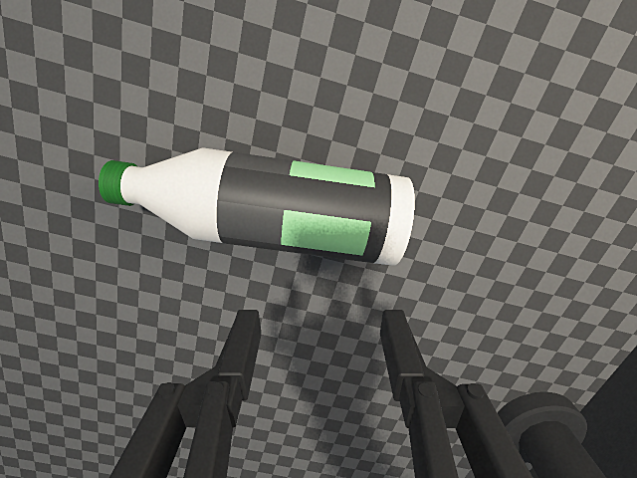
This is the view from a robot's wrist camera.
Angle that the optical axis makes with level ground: 67 deg
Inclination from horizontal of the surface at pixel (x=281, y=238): 24 deg
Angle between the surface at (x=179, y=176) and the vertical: 47 deg
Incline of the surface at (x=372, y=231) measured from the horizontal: 3 deg
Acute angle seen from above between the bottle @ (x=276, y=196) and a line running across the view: 8 deg
